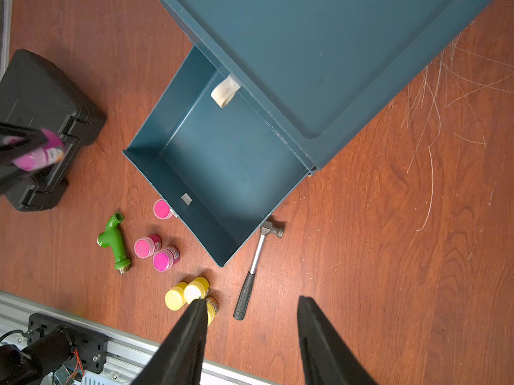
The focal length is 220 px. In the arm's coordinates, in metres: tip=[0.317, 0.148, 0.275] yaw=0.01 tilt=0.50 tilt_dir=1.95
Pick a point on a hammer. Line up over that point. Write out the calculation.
Hammer: at (269, 229)
Spot straight below the gripper: (286, 223)
Gap right in the picture ≈ -0.025 m
Gap up in the picture ≈ -0.009 m
Picture right, in the arm's axes = (cos(yaw), sin(yaw)) = (cos(0.01), sin(0.01)) = (1.000, 0.010)
Picture up, in the arm's axes = (-sin(yaw), cos(yaw)) = (-0.010, 1.000)
Move = gap right × picture right + gap up × picture up = -0.025 × (1.000, 0.010) + (-0.009) × (-0.010, 1.000) = (-0.025, -0.009) m
New position = tip + move = (0.317, 0.148) + (-0.025, -0.009) = (0.292, 0.139) m
Distance to move = √((-0.025)² + (-0.009)²) = 0.027 m
Already lined up (within 0.02 m)? 0.027 ≥ 0.02, so no
